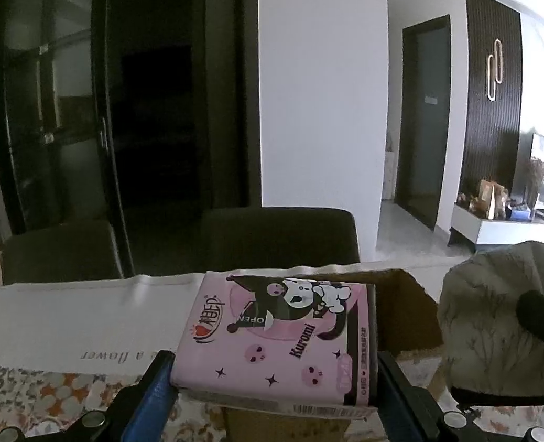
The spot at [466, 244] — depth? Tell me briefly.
Close to 7.6 ft.
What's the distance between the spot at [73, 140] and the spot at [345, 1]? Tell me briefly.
My estimate is 4.8 ft.
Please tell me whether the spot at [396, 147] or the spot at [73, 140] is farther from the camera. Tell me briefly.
The spot at [396, 147] is further.
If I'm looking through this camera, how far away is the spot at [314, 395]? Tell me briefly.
The depth is 0.3 ft.
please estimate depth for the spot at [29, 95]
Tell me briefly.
Its depth is about 4.2 ft.
